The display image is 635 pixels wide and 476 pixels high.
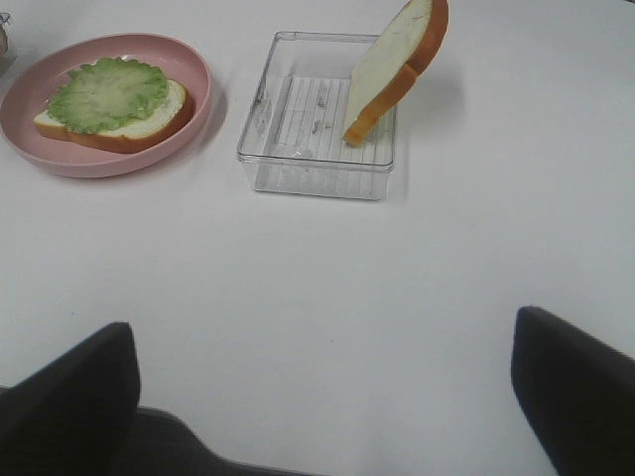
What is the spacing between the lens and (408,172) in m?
0.457

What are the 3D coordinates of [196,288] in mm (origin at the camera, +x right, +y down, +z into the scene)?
(-94, 54, 389)

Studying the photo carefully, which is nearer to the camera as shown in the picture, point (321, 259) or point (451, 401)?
point (451, 401)

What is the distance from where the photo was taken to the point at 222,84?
1.797 feet

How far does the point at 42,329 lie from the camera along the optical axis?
0.372 meters

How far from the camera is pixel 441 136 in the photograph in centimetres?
48.5

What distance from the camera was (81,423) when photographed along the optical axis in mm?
94

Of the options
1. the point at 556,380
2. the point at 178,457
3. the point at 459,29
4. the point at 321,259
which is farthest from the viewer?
the point at 459,29

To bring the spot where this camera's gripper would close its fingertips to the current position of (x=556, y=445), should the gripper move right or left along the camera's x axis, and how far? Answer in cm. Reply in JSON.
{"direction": "right", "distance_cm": 4.9}

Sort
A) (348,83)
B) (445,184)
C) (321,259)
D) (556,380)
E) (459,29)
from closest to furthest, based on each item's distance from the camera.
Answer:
1. (556,380)
2. (321,259)
3. (445,184)
4. (348,83)
5. (459,29)

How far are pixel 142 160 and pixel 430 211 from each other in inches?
10.24

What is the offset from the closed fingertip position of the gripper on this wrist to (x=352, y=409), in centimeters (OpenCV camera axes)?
(2.3, 9.3, 20.7)

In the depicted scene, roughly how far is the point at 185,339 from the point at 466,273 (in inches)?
8.64

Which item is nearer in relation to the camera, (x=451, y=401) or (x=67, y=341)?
(x=451, y=401)

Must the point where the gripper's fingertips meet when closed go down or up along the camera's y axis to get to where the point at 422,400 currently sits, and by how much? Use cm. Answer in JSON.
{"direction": "down", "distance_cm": 8.8}

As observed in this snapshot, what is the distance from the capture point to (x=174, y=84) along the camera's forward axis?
0.507 m

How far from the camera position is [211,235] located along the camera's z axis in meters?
0.420

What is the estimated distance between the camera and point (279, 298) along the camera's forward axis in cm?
38.0

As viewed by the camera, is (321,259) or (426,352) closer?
(426,352)

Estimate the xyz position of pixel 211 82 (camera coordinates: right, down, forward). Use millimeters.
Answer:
(-106, -137, 498)

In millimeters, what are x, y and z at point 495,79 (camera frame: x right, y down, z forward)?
(191, -150, 535)

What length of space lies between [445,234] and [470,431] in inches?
6.10

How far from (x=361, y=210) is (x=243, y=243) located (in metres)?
0.105

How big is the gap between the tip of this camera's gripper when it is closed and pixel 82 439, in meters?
0.052

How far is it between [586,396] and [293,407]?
0.865 ft

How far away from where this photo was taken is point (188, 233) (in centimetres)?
42.2

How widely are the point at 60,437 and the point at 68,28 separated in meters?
0.665
